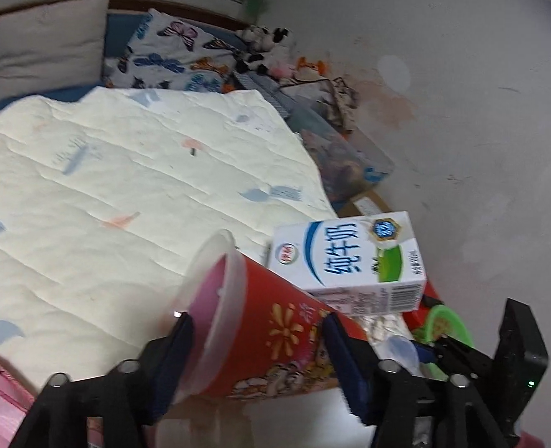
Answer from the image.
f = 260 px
<question>Tell me the distance from the viewpoint to the point at (241,353). I need it in cm. Digits only.</question>
<answer>8.9</answer>
<question>Let me know the depth of the point at (154,331). I need it in cm. Digits only.</question>
<answer>13.8</answer>
<question>Which has the lower depth value, the point at (181,352) or the point at (206,408)?</question>
<answer>point at (181,352)</answer>
<question>How much distance separates the camera from the point at (369,372), in cm? Digits only.</question>
<answer>7.2</answer>
